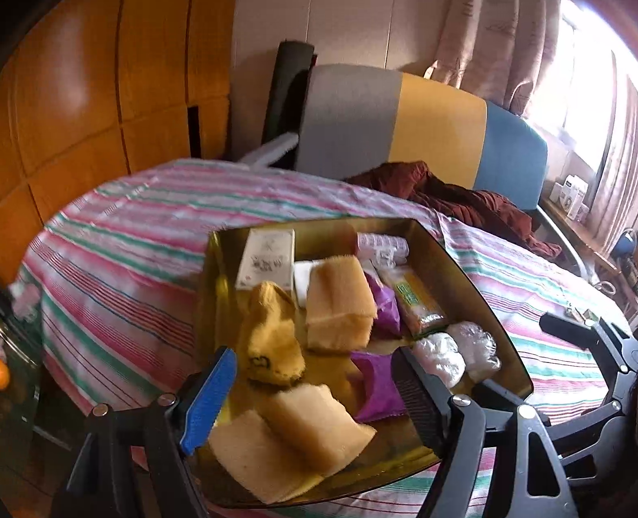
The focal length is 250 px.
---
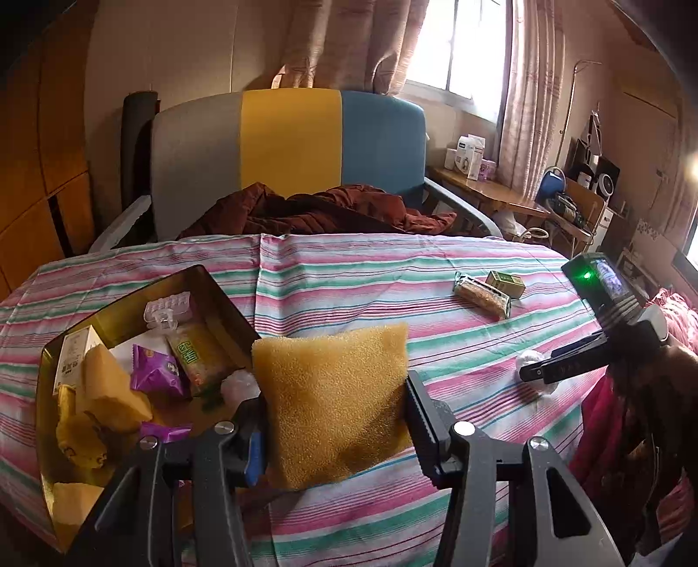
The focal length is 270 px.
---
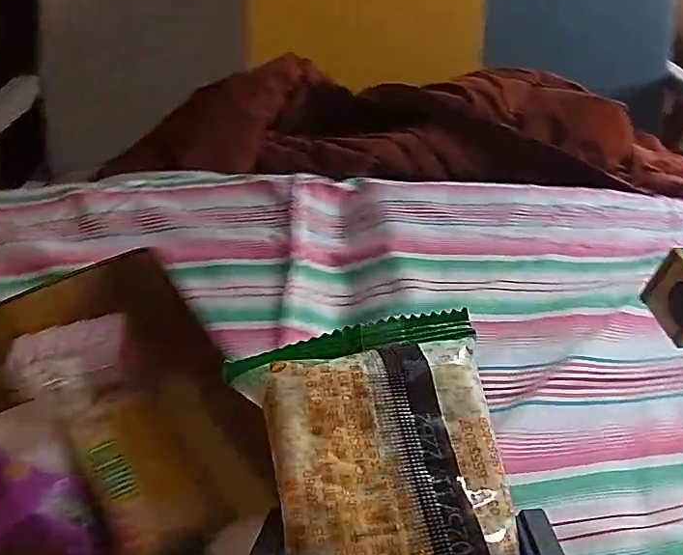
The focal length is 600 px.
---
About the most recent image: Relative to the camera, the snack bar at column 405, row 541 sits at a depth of 96 mm.
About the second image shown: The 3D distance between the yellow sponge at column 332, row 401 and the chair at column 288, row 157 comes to 961 mm.
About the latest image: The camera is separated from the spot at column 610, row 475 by 248 mm.
